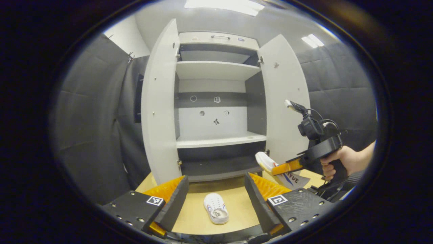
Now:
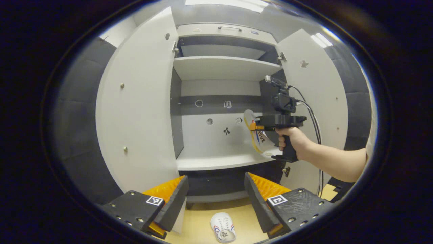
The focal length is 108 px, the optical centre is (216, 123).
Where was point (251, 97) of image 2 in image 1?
[237, 94]
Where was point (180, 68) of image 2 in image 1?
[179, 69]
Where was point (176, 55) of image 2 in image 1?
[177, 60]
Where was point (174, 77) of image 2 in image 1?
[175, 77]
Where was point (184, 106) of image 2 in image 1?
[181, 101]
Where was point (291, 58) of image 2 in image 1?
[267, 61]
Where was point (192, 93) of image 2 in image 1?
[188, 89]
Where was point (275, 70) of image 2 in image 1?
[256, 71]
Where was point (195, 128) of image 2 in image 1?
[189, 119]
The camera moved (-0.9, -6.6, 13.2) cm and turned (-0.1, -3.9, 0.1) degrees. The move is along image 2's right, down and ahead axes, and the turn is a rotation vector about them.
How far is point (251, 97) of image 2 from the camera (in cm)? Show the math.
Match in image 1: (237, 94)
Lens distortion: too large to triangulate
Depth ~ 63.1 cm
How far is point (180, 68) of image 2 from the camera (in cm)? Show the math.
Match in image 1: (179, 69)
Lens distortion: too large to triangulate
Depth ~ 41.8 cm
